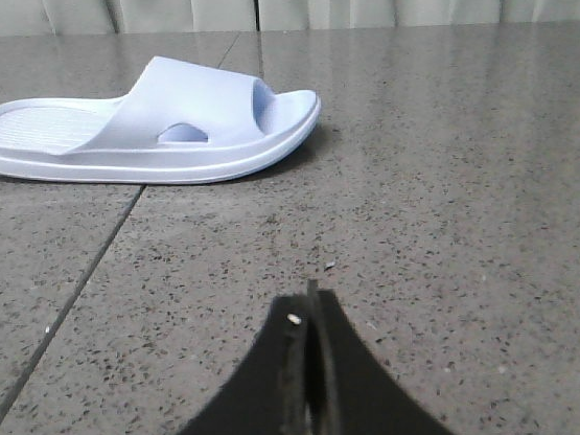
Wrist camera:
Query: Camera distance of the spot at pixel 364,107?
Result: Somewhere near 43.3 centimetres.
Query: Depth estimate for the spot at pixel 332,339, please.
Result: Looks like 9.2 centimetres.
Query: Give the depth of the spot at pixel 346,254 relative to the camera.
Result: It's 25.8 centimetres away.
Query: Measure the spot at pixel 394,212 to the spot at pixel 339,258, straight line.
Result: Close to 5.3 centimetres.
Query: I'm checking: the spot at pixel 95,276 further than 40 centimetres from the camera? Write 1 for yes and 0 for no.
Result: 0
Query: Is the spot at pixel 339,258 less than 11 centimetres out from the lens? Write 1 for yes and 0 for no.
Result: 0
